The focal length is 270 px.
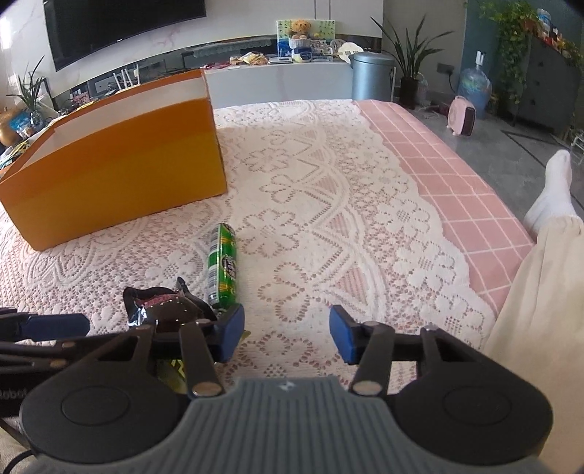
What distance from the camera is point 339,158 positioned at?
0.352 metres

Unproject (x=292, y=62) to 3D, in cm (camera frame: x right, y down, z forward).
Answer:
(2.6, -112.0, 140.4)

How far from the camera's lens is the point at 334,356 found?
0.590 feet

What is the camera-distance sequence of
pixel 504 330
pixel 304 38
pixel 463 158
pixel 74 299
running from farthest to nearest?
pixel 304 38 > pixel 463 158 > pixel 74 299 > pixel 504 330

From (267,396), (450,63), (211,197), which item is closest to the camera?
(267,396)

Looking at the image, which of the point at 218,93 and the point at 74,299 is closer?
the point at 74,299

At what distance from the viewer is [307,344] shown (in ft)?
0.614

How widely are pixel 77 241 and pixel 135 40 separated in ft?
6.074

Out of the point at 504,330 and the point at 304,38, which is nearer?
the point at 504,330

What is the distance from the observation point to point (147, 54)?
4.396ft

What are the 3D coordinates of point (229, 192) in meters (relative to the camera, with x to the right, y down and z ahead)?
(-0.069, -0.061, 0.309)

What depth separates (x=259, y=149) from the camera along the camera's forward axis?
1.240ft

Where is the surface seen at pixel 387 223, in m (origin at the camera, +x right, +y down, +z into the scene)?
(0.101, -0.022, 0.266)

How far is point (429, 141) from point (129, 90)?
0.509 m

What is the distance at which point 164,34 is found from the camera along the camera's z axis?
126.1cm

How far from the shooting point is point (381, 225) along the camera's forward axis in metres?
0.265

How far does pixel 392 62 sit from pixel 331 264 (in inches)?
61.34

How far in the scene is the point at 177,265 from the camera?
9.36 inches

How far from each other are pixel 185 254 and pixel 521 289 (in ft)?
1.046

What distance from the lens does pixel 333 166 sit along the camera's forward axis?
33.9cm

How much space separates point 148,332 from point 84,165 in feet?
0.778

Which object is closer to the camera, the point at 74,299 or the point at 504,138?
the point at 74,299

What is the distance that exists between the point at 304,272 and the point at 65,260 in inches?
11.07
